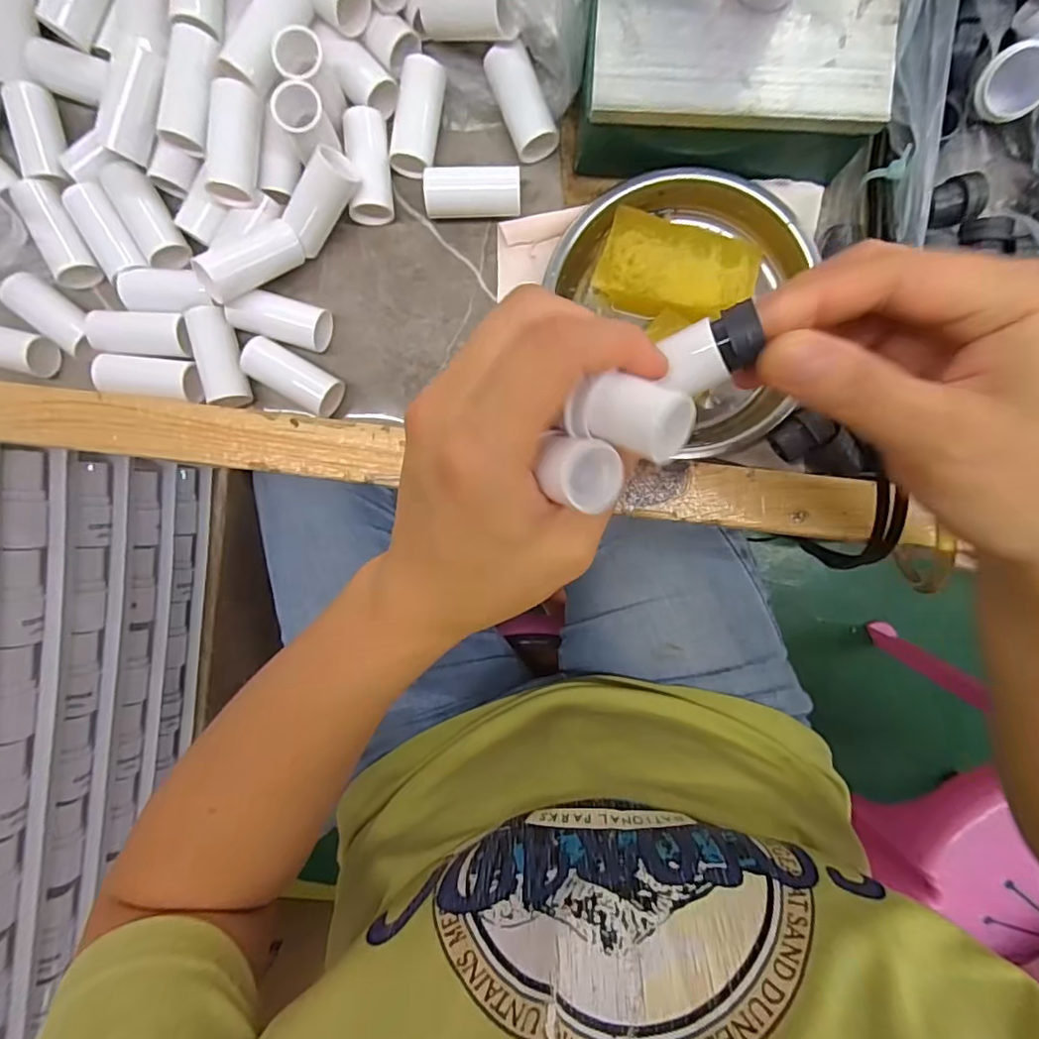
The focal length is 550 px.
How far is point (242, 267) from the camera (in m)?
0.246
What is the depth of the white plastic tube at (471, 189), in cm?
26.4
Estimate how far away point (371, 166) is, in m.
0.257
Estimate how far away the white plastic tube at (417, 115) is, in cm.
26.6
